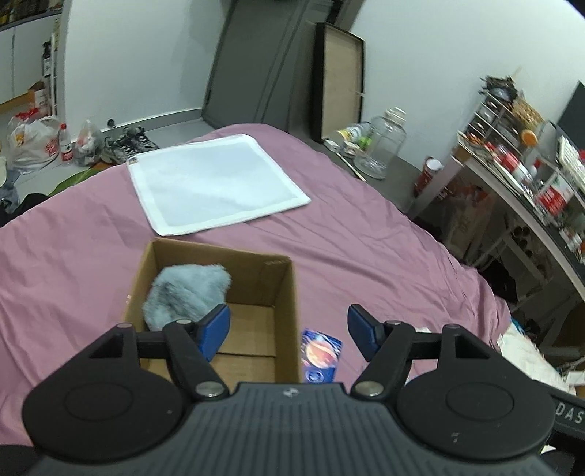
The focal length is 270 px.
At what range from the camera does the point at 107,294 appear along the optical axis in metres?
0.28

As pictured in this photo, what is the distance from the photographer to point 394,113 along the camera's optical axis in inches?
26.69

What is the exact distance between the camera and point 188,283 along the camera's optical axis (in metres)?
0.24

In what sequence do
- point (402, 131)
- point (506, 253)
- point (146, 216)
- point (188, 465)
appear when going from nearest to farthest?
1. point (188, 465)
2. point (146, 216)
3. point (402, 131)
4. point (506, 253)

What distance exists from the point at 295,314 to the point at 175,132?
4.965 feet

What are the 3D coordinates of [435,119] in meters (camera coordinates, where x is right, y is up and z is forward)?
(0.565, 0.484, 0.866)

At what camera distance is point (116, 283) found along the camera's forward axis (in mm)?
298

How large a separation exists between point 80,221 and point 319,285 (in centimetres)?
38.7

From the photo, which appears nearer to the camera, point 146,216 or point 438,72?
point 146,216

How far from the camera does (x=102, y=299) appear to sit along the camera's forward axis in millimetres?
278

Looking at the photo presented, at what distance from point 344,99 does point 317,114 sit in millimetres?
195

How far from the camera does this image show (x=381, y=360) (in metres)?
0.07

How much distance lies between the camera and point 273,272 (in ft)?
0.96

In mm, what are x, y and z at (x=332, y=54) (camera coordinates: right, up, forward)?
(144, 642, 748)

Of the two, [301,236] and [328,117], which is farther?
[328,117]

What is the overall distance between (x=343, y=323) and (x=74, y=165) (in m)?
1.34

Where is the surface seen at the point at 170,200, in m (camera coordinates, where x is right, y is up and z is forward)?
(-0.196, 0.072, 0.414)

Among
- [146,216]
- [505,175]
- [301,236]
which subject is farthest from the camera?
[505,175]

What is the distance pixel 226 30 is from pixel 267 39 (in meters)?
0.34

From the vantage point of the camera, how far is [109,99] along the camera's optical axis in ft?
3.25

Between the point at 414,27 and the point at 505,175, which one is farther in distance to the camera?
the point at 414,27

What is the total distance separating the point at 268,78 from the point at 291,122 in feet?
2.13

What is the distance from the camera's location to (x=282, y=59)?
3.657 feet
